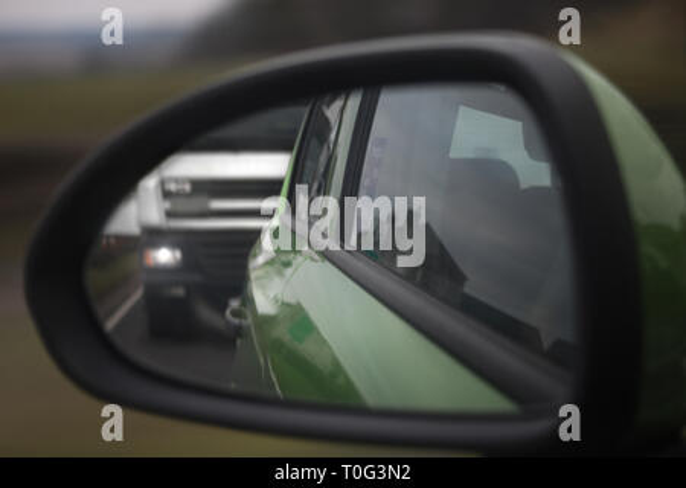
What would a ruler say the mirror glass seen at x=377, y=211 is, lengthwise?
[A] 165 millimetres
[B] 560 millimetres
[C] 304 millimetres
Answer:
A
